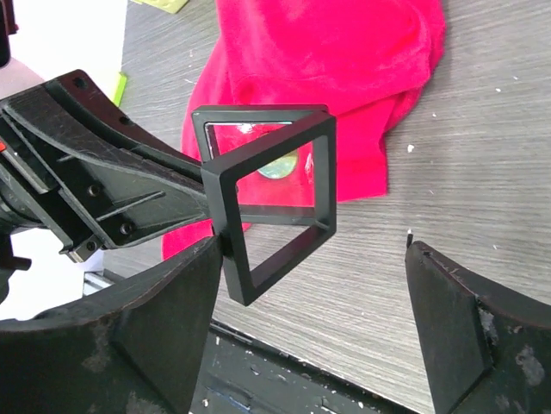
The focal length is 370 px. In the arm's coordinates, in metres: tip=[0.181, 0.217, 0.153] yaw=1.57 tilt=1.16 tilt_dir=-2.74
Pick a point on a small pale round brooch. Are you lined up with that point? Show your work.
Small pale round brooch: at (278, 165)
Going straight down, the gripper lands at: (455, 252)
Error right in the image: about -0.017 m
Error up in the image: about 0.036 m
Image right, in the arm's axes = (cos(yaw), sin(yaw)) = (cos(1.57), sin(1.57)) = (0.001, 1.000)
Image up, in the arm's axes = (-sin(yaw), cos(yaw)) = (-1.000, 0.001)
Move = error right * image right + error up * image up = -0.017 * (0.001, 1.000) + 0.036 * (-1.000, 0.001) = (-0.036, -0.017) m
Target = tip + move = (0.181, 0.217) + (-0.036, -0.017) = (0.145, 0.200) m
Distance to move = sqrt((-0.036)^2 + (-0.017)^2) = 0.040 m
Lined up (within 0.02 m)? 0.040 >= 0.02, so no
